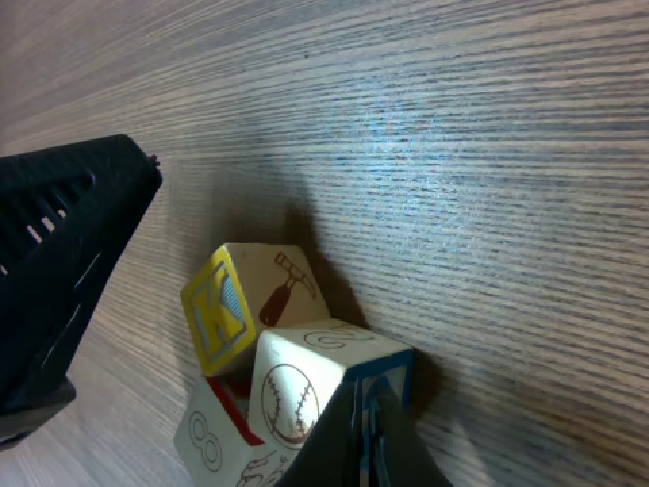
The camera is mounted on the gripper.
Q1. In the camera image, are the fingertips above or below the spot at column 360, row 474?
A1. Above

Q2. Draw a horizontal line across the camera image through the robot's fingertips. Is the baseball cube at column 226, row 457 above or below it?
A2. Below

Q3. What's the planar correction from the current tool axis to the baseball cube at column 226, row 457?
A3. Left: 3.8 centimeters, down: 3.3 centimeters

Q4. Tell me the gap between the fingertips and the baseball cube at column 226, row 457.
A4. 5.2 centimeters

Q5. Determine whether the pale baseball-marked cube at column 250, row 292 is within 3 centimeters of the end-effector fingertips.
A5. No

